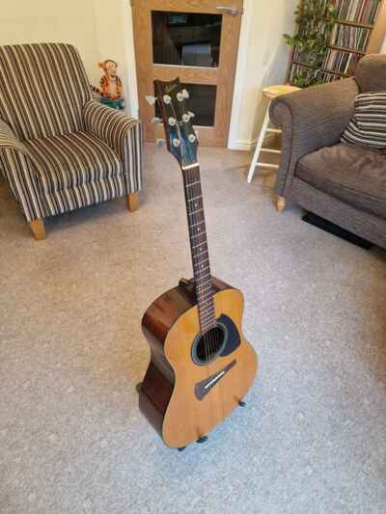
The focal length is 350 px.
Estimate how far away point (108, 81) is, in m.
2.71
